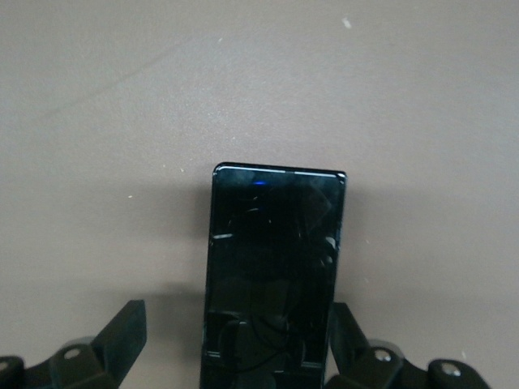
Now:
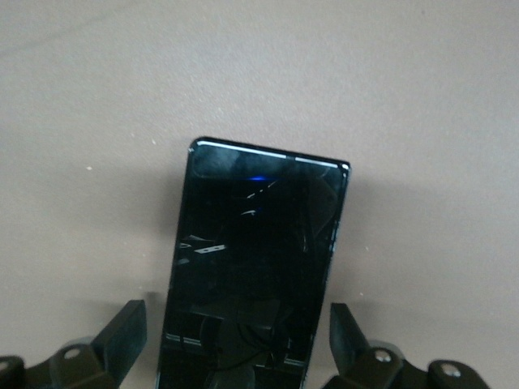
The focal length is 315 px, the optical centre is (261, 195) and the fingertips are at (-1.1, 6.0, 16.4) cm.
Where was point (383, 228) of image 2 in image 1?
[381, 224]
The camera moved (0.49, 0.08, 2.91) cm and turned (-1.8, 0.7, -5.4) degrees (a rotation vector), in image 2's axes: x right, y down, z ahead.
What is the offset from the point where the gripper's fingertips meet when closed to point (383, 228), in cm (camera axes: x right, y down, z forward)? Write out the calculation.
In image 1: (381, 224)
Lens distortion: small, but the point shifts too little to triangulate reliably
Depth by eye ≈ 14.8 cm
Right of the camera = (x - centre x) * depth / focal length = (383 - 261) * 14.8 / 315 = 5.7 cm
Down from the camera = (y - centre y) * depth / focal length = (228 - 195) * 14.8 / 315 = 1.6 cm
Offset = (right, down, depth) - fingertips = (5.7, 1.6, 14.8) - (-1.1, 6.0, 16.4) = (6.8, -4.4, -1.6) cm
Is that point where the fingertips would close? no
